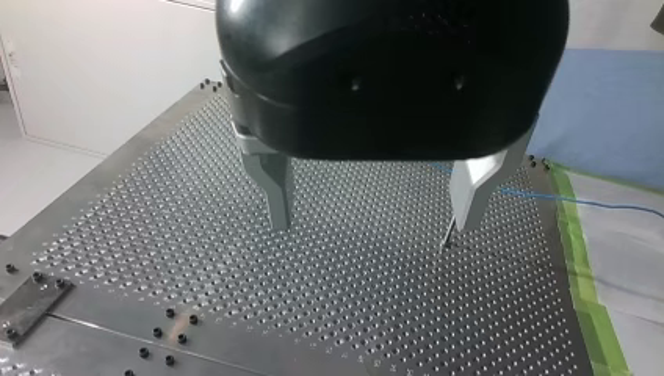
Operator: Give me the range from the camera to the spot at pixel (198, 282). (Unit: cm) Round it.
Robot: 63
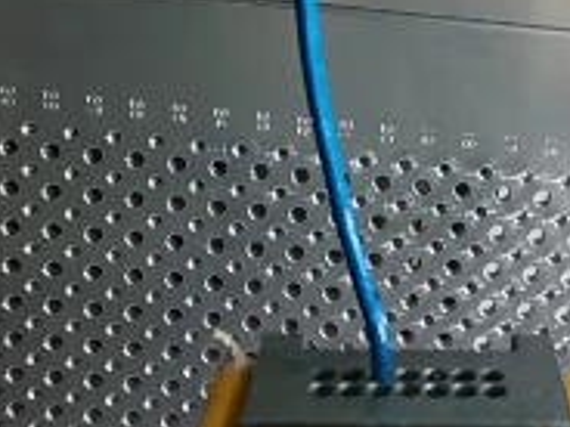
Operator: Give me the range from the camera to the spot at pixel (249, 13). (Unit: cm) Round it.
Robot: 44
